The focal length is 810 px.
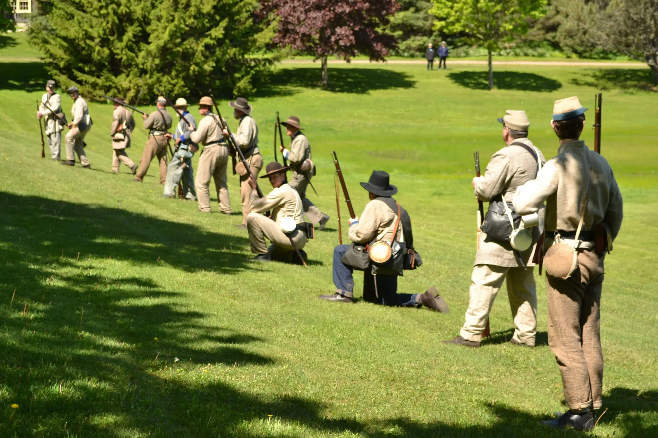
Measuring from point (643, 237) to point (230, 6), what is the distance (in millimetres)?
34044

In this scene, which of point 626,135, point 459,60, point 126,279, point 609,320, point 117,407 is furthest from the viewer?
point 459,60

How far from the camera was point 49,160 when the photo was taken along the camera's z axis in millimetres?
21086

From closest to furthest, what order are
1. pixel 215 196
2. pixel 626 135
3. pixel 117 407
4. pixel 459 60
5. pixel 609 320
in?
1. pixel 117 407
2. pixel 609 320
3. pixel 215 196
4. pixel 626 135
5. pixel 459 60

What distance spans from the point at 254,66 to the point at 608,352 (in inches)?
1669

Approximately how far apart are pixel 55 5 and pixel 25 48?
77.3ft

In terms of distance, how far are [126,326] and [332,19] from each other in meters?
45.4

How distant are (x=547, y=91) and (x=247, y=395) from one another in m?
53.6

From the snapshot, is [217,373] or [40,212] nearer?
[217,373]

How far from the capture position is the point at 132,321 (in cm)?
724

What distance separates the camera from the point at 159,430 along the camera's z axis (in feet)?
16.3

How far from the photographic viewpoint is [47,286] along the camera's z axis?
311 inches

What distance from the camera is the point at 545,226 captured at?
5.96 metres

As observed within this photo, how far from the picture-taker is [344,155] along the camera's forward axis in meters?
32.7

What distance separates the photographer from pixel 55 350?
19.8 feet

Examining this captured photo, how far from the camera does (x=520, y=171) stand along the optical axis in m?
7.59

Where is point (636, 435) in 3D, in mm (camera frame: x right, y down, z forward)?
(2264, 1594, 5922)

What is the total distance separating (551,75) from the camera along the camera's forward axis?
203 feet

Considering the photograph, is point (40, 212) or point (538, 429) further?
point (40, 212)

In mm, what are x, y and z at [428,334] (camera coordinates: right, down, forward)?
(1062, 1225, 8567)

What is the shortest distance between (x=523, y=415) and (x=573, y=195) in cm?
176

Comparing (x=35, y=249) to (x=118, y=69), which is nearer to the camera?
(x=35, y=249)

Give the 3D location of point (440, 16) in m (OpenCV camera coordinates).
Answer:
(8.14, -14.81, 58.52)
